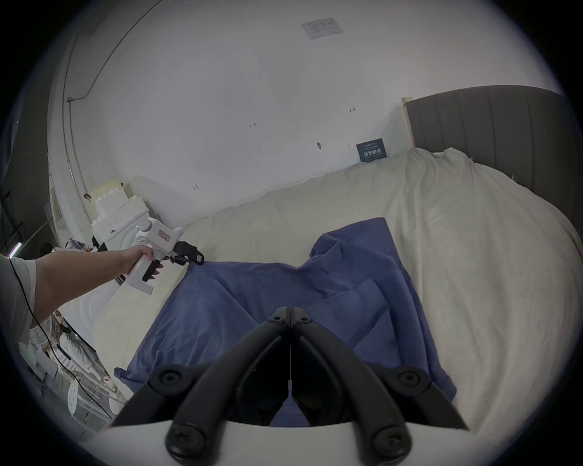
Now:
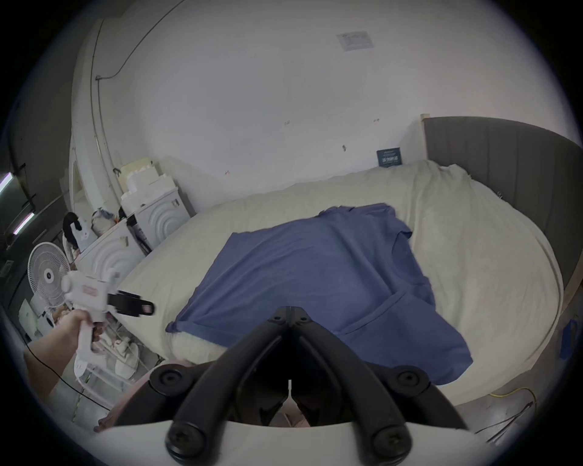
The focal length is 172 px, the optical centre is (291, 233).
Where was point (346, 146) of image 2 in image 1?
[321, 143]
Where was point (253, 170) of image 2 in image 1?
[222, 182]
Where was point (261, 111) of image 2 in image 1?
[224, 115]
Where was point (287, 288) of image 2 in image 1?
hidden
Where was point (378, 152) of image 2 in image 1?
[358, 146]
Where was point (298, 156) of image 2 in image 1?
[268, 160]
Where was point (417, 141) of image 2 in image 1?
[400, 129]
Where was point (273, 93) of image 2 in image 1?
[235, 95]
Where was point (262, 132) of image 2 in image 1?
[227, 138]
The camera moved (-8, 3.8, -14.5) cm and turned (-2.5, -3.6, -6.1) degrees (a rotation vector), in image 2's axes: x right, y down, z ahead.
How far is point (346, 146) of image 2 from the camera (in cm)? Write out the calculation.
Same point in image 1: (321, 143)
Lens distortion: too large to triangulate
Estimated depth ≈ 106.0 cm
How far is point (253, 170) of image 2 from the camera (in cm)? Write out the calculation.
Same point in image 1: (222, 182)
Lens distortion: too large to triangulate
Estimated depth ≈ 131.7 cm
